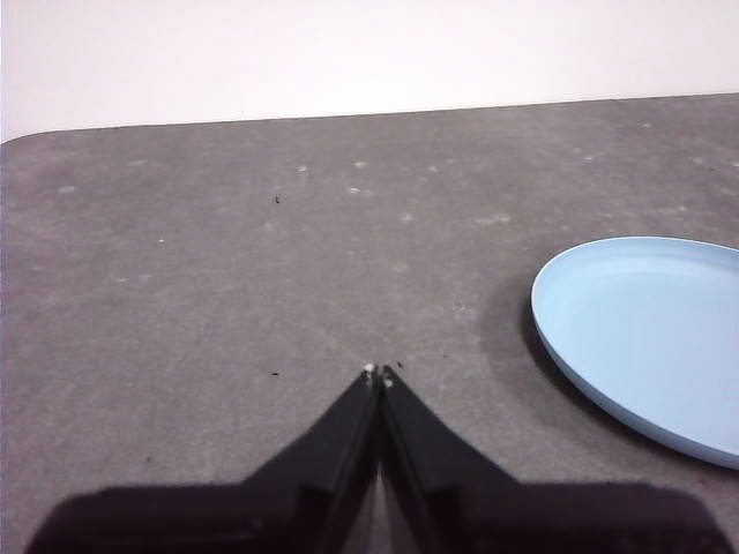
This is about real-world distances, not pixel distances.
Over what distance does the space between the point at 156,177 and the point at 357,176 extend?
8.43 inches

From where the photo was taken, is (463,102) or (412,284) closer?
(412,284)

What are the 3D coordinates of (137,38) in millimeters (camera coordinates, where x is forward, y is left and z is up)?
(661, 302, 301)

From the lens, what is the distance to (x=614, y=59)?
78.7 cm

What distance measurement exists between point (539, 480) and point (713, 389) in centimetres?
12.2

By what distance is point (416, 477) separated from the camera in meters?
0.081

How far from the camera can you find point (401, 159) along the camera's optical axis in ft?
1.999

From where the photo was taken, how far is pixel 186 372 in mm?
308

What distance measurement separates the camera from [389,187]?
1.771ft

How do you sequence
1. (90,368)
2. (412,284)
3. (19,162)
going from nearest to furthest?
(90,368) → (412,284) → (19,162)

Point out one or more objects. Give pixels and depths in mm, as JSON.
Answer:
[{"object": "plate", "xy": [646, 334], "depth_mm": 330}]

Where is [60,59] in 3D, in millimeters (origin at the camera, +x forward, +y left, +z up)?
(658, 398, 274)

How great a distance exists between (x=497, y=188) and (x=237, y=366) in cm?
33.6

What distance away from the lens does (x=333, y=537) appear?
0.246 feet

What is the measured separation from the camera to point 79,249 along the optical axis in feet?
1.407

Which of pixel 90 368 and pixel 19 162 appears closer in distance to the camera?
pixel 90 368

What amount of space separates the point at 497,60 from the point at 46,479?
72.9cm

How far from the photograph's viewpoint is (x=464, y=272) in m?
0.400
